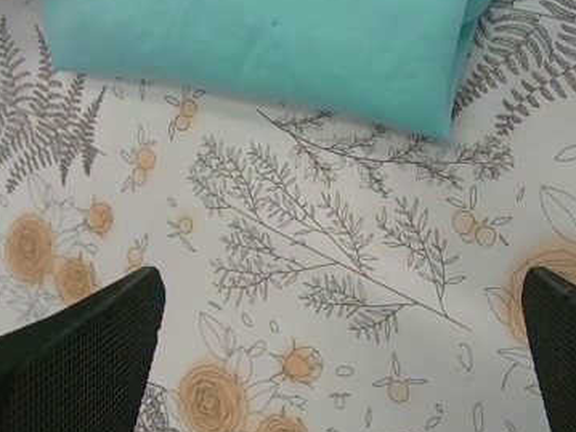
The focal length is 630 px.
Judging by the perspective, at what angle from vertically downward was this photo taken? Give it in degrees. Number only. 30
